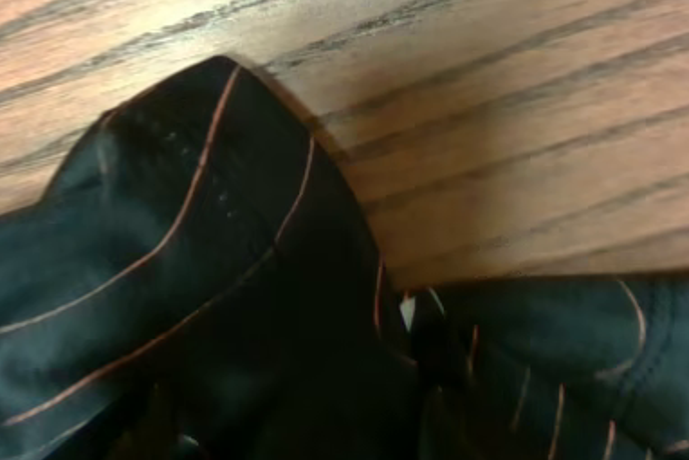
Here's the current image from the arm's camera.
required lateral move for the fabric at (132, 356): left
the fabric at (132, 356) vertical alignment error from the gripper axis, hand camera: up: 0.9 centimeters
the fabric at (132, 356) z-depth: 9.4 centimeters
